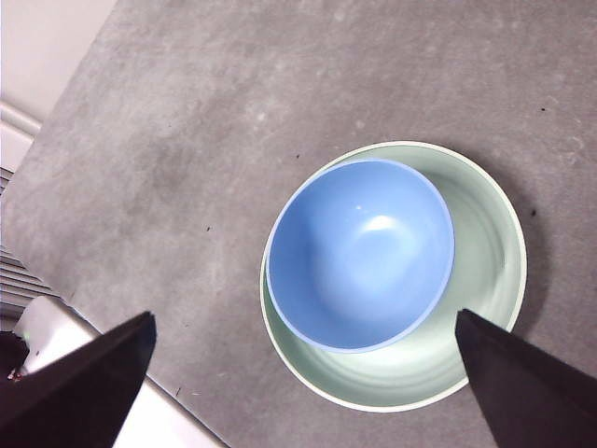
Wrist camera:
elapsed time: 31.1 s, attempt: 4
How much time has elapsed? The elapsed time is 31.1 s.
Give me the depth of the plate located at (490, 281). Answer in metres. Leave out the unit. 0.289
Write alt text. A blue bowl rests tilted inside a pale green bowl on a mottled grey surface.
The bowl located at (361, 253): more than 0.2 meters from the lens or not? yes
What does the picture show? Seen from above, a blue bowl sits inside a larger pale green one on a grey surface, with dark gripper fingers at the lower edges.
Say whether the spot at (388, 435) sits closer to the lens than the spot at (72, 261) does. yes
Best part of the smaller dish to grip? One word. Rim
Checking: how far is the spot at (127, 168) from my camera right now? Answer in metres. Leave out the unit. 0.564
